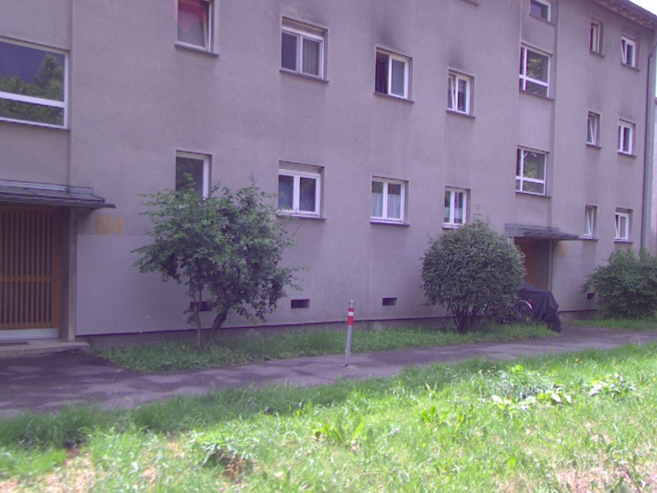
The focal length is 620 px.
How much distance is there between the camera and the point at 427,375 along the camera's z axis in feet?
23.3

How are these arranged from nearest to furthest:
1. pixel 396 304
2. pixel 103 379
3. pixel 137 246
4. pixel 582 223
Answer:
pixel 103 379, pixel 137 246, pixel 396 304, pixel 582 223

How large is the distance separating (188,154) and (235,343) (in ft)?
11.9

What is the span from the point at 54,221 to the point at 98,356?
98.7 inches

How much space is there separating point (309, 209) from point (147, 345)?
15.5ft

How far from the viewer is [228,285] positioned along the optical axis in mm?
9685

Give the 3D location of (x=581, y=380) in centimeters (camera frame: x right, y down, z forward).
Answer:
(280, 144, 704)

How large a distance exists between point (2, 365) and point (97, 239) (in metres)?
2.68

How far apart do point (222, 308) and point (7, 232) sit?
3697 millimetres

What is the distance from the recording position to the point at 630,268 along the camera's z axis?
17838 mm

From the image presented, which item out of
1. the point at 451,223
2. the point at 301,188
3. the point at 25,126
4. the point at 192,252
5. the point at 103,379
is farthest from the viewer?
the point at 451,223

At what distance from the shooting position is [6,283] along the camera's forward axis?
31.5ft

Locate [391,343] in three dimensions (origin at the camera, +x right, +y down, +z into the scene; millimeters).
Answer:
(1092, 1629, 10838)

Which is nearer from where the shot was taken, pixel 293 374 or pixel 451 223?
pixel 293 374

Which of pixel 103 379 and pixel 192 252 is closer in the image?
pixel 103 379

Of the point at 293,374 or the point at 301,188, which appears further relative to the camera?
the point at 301,188

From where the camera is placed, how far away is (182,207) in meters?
10.6

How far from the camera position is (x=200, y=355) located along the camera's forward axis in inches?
346

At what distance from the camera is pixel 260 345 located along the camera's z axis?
9180mm

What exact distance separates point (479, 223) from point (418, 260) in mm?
1986

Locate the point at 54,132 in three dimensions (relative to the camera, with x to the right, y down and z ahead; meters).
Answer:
(-4.37, -1.76, 9.69)

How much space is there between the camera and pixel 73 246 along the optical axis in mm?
9791

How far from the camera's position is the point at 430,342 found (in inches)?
450
